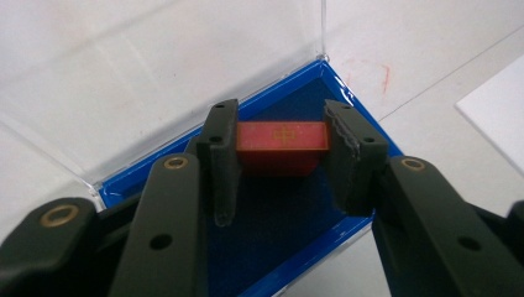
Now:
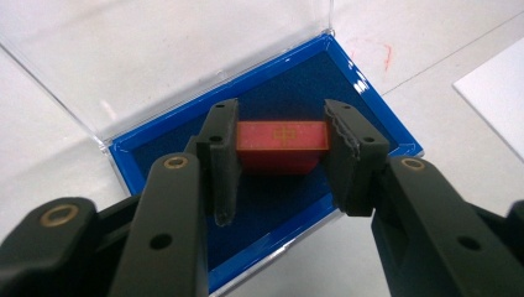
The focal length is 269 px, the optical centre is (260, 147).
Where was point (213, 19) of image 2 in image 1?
[204, 46]
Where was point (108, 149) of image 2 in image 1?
[98, 192]
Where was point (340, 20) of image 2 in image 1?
[335, 41]
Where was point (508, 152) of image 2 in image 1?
[517, 176]
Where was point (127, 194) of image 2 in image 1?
hidden
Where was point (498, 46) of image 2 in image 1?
[502, 61]
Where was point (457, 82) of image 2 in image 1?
[460, 101]
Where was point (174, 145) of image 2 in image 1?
hidden
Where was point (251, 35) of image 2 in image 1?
[244, 61]
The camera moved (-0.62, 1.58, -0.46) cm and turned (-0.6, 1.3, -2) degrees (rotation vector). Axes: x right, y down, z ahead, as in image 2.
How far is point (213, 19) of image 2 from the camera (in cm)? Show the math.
Same point in image 1: (204, 46)
Lens distortion: small
With the camera's turn undone = (204, 46) rotated by (0.6, -1.3, 2) degrees = (201, 40)
Shift in y = 40 − 19 = 21 px
Pixels from centre = 40 − 147 = -107 px
Depth = (focal length × move down − pixels from centre × move ahead) ÷ shift = (269 × 1.58 − (-107) × (-0.46)) ÷ 21 = (425.02 − 49.22) ÷ 21 = 375.8 ÷ 21 = 17.9 cm
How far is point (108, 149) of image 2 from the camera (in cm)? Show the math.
Same point in image 1: (98, 192)
Lens distortion: small
With the camera's turn undone = (98, 192) rotated by (0.6, -1.3, 2) degrees = (88, 184)
Shift in y = 184 − 149 = 35 px
Pixels from centre = 184 − 147 = 37 px
Depth = (focal length × move down − pixels from centre × move ahead) ÷ shift = (269 × 1.58 − 37 × (-0.46)) ÷ 35 = (425.02 − (-17.02)) ÷ 35 = 442.04 ÷ 35 = 12.6 cm
